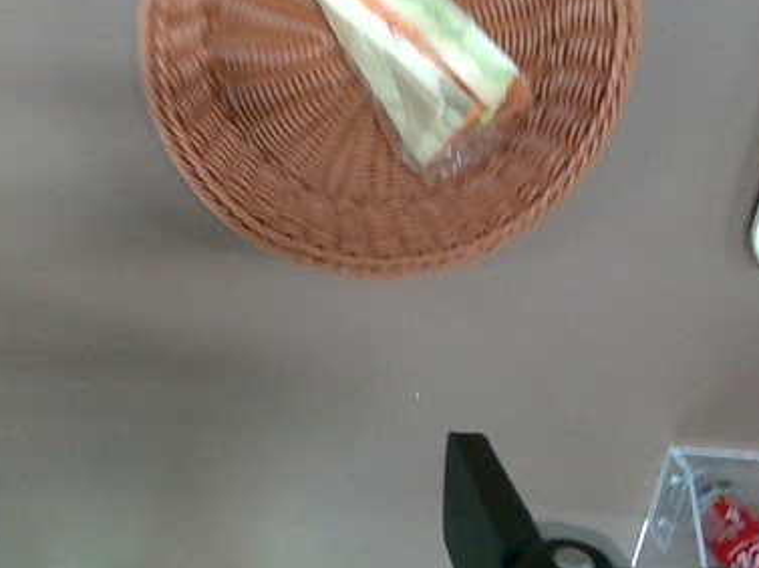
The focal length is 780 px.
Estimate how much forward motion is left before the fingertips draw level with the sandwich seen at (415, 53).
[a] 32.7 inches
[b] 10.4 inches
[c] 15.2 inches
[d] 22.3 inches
[b]
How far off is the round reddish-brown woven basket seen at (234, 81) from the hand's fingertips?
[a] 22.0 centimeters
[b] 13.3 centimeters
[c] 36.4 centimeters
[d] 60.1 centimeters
[c]
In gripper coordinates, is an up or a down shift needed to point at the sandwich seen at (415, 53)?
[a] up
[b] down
[a]
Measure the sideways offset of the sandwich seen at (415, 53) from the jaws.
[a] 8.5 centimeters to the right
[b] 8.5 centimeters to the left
[a]
